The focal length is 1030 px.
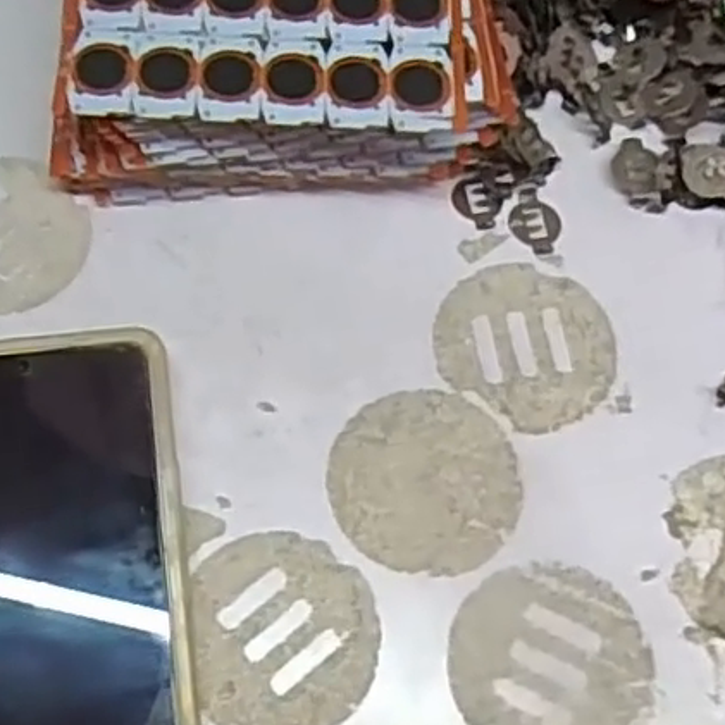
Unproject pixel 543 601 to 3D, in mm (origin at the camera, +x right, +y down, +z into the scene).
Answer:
(49, 66, 288)

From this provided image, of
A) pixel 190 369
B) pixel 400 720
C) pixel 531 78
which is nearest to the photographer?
pixel 400 720

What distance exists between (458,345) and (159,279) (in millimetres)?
93

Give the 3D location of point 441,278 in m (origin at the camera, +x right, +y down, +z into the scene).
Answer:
(0.024, -0.026, 0.323)

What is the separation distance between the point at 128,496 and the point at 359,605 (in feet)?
0.228

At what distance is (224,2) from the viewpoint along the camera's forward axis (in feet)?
1.001

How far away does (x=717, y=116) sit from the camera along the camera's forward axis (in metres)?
0.351

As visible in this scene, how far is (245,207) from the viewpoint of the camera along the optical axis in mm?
324

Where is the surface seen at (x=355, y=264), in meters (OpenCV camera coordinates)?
(-0.003, -0.031, 0.321)

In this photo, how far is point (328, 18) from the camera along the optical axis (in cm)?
30.7

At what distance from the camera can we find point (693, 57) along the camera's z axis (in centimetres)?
35.9

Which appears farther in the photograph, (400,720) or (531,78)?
(531,78)

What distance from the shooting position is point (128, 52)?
0.965 feet

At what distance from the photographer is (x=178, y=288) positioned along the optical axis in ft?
1.019

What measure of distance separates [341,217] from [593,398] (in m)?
0.095

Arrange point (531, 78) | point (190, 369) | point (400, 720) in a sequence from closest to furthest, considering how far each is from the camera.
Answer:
point (400, 720)
point (190, 369)
point (531, 78)

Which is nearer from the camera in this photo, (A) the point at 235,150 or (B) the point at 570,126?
(A) the point at 235,150

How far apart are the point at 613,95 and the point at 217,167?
13.8 centimetres

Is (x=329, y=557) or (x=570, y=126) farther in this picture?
(x=570, y=126)

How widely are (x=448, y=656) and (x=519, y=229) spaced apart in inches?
5.28

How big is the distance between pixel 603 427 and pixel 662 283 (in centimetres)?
5.2

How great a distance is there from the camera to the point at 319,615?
28.1 cm

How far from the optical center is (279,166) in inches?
12.41
